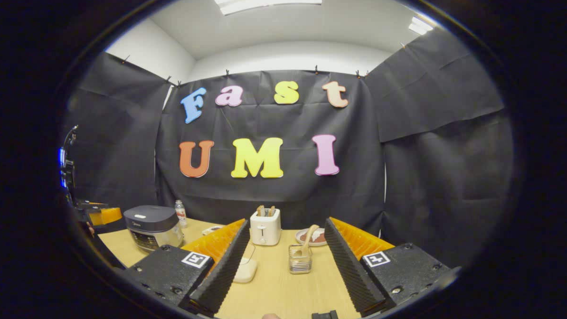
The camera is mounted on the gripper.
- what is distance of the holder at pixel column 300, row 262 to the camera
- Around 40.0 cm.
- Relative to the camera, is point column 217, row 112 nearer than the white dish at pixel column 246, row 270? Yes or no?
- No.
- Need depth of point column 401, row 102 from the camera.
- Around 74.4 cm.
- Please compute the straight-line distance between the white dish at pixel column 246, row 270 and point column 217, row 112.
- Around 117.2 cm.
